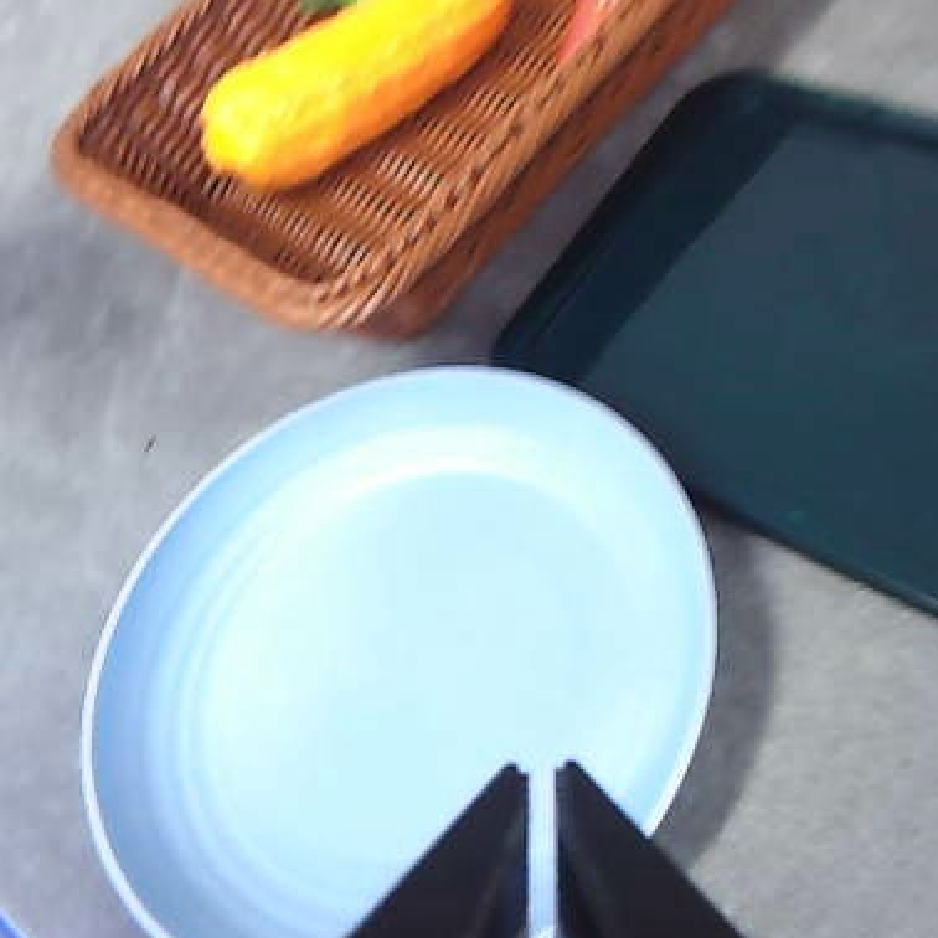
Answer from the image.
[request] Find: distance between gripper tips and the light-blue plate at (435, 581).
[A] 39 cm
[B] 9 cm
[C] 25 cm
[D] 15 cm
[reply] C
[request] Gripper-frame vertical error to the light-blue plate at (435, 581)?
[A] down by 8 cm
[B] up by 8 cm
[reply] A
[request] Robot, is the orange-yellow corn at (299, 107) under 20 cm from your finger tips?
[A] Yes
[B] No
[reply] B
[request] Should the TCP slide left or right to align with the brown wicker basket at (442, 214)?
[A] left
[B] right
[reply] A
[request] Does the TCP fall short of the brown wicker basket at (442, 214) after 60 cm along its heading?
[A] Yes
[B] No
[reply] B
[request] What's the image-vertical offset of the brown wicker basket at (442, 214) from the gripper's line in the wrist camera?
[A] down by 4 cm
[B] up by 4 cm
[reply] B
